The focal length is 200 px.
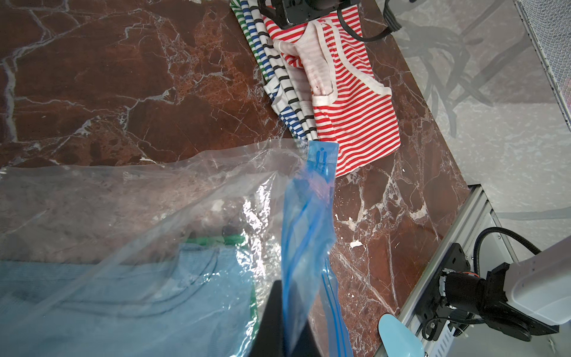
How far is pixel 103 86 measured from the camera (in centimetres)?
23.4

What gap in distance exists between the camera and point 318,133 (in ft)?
0.993

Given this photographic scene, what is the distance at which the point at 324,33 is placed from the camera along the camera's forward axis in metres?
0.338

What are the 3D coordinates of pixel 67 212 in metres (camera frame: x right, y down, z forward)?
(-0.222, 0.034, 0.205)

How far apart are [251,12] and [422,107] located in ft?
1.496

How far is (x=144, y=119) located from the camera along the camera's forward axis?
0.812ft

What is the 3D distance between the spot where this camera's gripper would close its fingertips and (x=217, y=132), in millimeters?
236

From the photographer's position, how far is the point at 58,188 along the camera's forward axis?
8.05 inches

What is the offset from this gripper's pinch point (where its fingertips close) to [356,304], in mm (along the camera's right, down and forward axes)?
(120, 148, 238)

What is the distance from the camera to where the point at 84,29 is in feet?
0.773

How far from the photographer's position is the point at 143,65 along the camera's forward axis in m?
0.256

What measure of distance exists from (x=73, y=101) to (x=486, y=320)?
2.180 feet

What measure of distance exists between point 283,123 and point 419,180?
13.61 inches

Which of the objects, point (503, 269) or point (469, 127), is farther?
point (469, 127)

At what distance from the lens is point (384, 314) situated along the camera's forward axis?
354mm

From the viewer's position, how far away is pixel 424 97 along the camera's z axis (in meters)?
0.563

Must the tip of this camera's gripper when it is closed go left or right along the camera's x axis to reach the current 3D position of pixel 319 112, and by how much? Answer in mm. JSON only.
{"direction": "right", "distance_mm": 54}

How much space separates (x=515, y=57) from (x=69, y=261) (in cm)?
79.0

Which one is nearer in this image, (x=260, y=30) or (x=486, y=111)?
(x=260, y=30)

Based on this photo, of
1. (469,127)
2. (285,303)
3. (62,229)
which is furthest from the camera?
(469,127)

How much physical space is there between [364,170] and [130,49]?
400 millimetres

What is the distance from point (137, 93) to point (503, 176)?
0.808 meters

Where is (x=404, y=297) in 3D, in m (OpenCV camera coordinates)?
(0.227, 0.213, 0.379)

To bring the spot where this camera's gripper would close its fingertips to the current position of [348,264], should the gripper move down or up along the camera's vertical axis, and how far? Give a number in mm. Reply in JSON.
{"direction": "down", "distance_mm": 88}

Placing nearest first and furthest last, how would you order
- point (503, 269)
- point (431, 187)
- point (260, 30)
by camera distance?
point (260, 30) → point (503, 269) → point (431, 187)

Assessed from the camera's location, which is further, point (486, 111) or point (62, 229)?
point (486, 111)

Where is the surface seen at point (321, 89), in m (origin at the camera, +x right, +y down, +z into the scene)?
(0.058, -0.127, 0.308)
